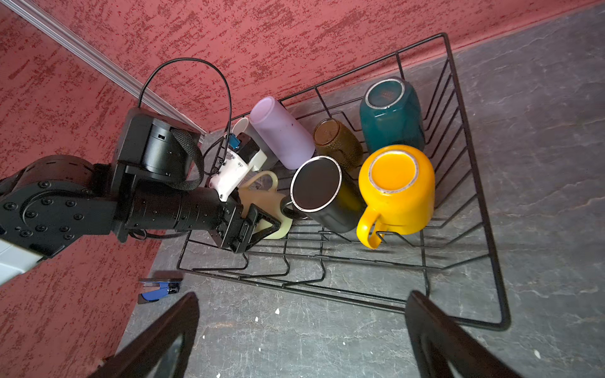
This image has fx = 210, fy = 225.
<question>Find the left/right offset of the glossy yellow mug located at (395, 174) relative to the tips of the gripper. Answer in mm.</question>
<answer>110 millimetres right</answer>
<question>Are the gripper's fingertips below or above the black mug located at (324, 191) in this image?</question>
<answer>below</answer>
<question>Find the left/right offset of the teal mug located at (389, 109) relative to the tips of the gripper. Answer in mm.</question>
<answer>113 millimetres right</answer>
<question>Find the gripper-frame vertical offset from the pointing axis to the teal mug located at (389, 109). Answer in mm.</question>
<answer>47 millimetres up</answer>
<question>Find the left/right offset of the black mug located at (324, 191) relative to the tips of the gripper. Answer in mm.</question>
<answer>37 millimetres right</answer>
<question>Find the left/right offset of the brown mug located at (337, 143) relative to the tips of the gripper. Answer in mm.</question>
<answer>64 millimetres right</answer>
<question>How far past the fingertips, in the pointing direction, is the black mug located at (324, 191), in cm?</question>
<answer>around 18.1 centimetres</answer>
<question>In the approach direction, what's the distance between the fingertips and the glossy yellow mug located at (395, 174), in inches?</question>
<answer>around 5.9 inches</answer>
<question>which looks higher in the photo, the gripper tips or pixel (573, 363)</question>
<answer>the gripper tips</answer>
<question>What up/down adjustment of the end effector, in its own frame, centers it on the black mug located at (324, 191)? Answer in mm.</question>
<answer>45 millimetres down</answer>
